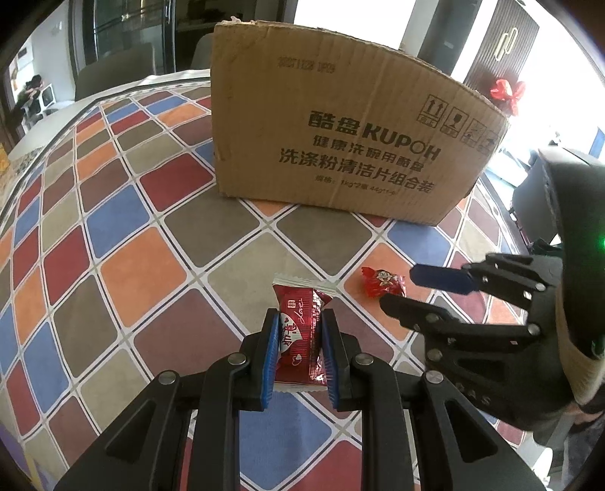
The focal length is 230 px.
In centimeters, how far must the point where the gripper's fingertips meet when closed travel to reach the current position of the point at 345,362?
5.4

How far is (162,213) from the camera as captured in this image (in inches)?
7.30

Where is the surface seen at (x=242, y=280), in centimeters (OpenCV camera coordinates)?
(-4.2, 1.8, 16.8)

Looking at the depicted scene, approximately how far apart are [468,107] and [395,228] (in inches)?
5.49

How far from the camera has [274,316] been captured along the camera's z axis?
0.108m

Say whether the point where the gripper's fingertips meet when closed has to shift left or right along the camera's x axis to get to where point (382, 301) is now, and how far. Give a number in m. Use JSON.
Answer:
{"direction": "right", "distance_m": 0.057}

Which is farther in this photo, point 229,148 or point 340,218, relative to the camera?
point 340,218

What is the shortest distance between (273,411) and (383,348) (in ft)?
0.300

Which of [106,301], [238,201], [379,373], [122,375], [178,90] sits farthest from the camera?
[178,90]

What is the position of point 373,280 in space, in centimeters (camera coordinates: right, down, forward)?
(5.7, 1.8, 17.4)

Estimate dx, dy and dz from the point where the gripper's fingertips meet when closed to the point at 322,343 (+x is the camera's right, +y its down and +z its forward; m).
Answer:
(0.011, 0.007, -0.024)

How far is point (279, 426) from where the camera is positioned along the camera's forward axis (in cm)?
12.0

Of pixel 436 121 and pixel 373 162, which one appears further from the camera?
pixel 373 162

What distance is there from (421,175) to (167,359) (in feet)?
0.779

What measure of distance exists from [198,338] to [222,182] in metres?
0.125

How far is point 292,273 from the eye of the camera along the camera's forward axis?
0.581 ft

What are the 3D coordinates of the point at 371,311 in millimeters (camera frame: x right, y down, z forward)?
(56, 42, 171)

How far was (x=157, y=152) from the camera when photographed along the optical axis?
9.01 inches

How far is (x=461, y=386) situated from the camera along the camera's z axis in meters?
0.070

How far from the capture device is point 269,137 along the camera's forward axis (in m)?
0.144

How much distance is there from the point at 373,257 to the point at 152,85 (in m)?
0.621

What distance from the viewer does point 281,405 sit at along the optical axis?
12.8cm

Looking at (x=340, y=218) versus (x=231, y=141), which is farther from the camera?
(x=340, y=218)

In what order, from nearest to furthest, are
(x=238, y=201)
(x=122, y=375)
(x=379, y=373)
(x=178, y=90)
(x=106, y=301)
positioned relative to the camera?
(x=379, y=373), (x=122, y=375), (x=106, y=301), (x=238, y=201), (x=178, y=90)

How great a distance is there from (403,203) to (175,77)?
0.614 metres

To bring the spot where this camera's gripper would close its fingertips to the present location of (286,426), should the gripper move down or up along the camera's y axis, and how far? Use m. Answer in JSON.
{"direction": "down", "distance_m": 0.075}

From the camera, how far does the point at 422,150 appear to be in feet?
0.468
